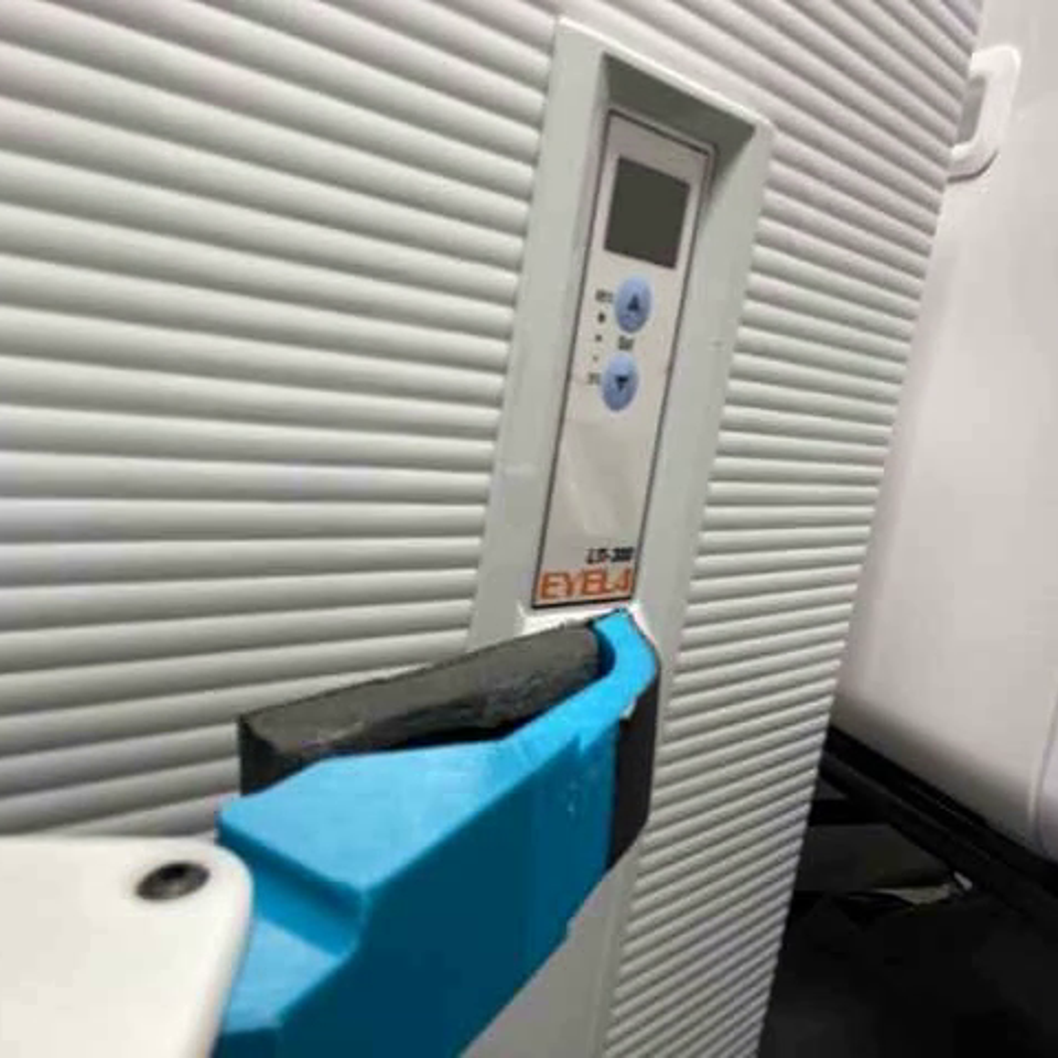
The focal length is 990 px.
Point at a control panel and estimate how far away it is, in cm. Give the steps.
Pixel: (629, 364)
Edges: (579, 603), (661, 132)
Size in pixels = sqrt((661 - 579)^2 + (603 - 132)^2) = 478 px
Actual size ≈ 11.5 cm
Depth = focal length * actual size / size in pixels = 990 * 11.5 / 478 = 23.8 cm
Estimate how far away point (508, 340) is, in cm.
21.7
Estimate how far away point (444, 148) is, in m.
0.195
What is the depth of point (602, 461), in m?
0.246
